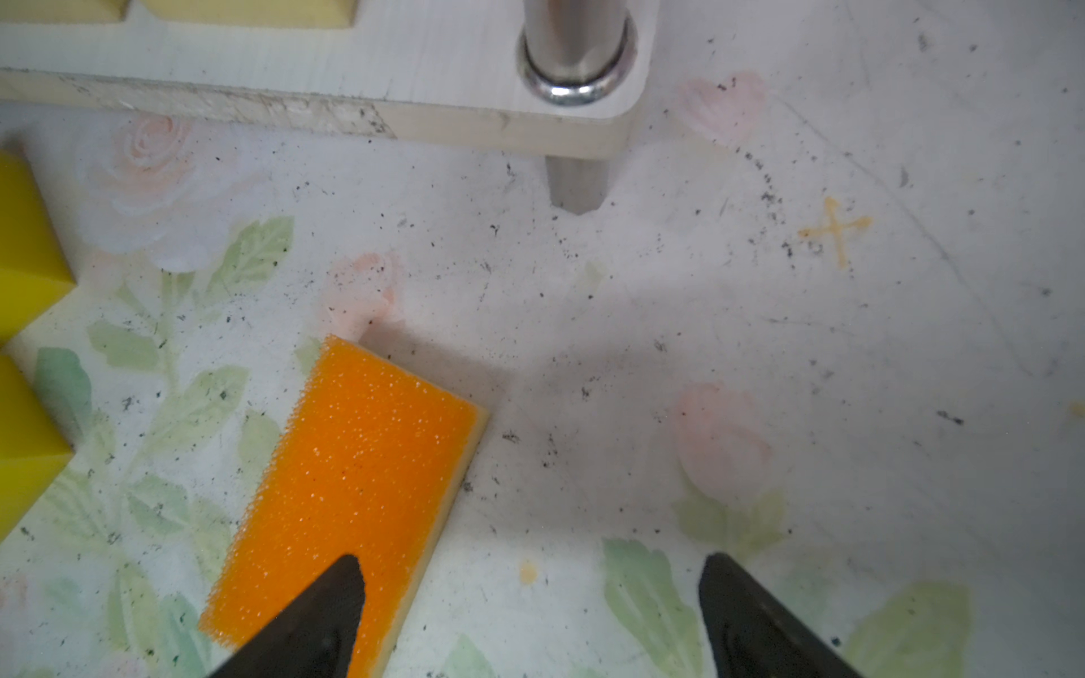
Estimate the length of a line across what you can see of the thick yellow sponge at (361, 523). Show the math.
Actual size ≈ 7.2 cm
Opposite edges: (262, 482), (431, 553)
Size in the image = √((431 - 262)² + (553 - 482)²) = 183 px
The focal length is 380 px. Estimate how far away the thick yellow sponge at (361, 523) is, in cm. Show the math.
Distance = focal length × actual size / size in the image = 380 × 7.2 / 183 = 15.0 cm
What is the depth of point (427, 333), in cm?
16.7
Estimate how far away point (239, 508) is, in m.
0.170
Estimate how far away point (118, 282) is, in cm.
19.2
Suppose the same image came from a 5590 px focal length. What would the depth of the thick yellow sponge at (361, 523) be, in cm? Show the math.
Distance = focal length × actual size / size in the image = 5590 × 7.2 / 183 = 219.9 cm
